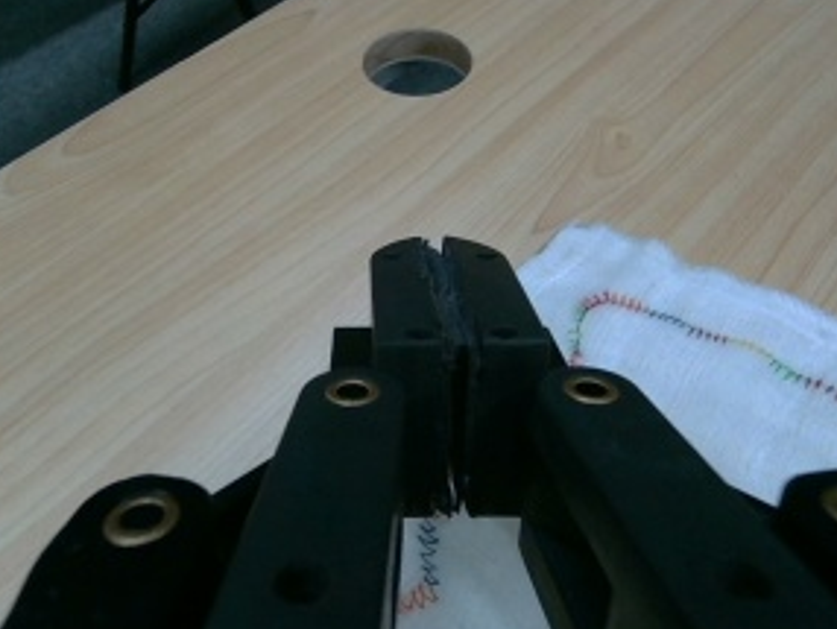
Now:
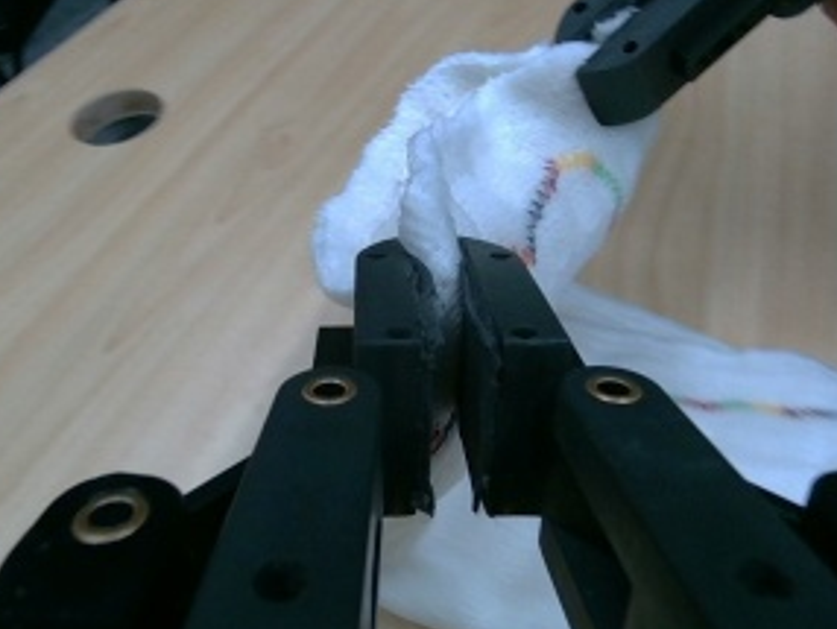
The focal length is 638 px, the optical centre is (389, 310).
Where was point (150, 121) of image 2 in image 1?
[456, 76]
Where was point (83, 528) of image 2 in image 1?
on the gripper
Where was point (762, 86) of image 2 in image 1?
out of view
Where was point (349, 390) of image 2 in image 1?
on the gripper
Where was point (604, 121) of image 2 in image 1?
moved
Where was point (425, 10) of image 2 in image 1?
[812, 6]
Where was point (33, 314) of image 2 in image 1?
[306, 290]
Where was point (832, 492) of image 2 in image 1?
on the gripper
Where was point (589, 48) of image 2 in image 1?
out of view
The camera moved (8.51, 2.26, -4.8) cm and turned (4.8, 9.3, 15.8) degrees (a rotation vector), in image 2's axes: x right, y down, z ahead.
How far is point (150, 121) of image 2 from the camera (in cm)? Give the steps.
In image 1: (456, 76)
Lens distortion: small
Without the rotation = (456, 76) rotated by (-4.8, -9.3, -15.8) degrees = (295, 139)
Shift in x = 295 - 150 = 145 px
Pixels from centre = 295 - 389 = -94 px
Depth = (focal length × move right - pixels from centre × move ahead) / shift = (638 × 8.51 - (-94) × (-4.8)) / 145 = (5429.38 - 451.2) / 145 = 4978.18 / 145 = 34.3 cm
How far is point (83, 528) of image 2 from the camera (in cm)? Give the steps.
In image 1: it moves with the camera, so can't triangulate
Estimated depth ≈ 5.9 cm
